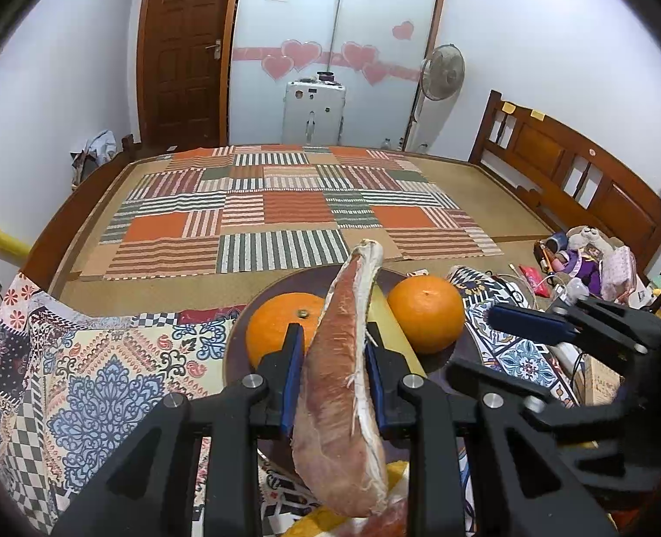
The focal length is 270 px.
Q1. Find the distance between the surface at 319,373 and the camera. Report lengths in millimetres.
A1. 89 mm

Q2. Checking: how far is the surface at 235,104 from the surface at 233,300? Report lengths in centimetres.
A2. 168.3 cm

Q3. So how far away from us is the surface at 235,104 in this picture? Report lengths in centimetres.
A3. 152.5 cm

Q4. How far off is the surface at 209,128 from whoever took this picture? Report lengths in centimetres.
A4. 203.0 cm

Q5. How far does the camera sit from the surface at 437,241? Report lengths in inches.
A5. 26.9 in

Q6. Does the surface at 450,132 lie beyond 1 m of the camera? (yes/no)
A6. yes

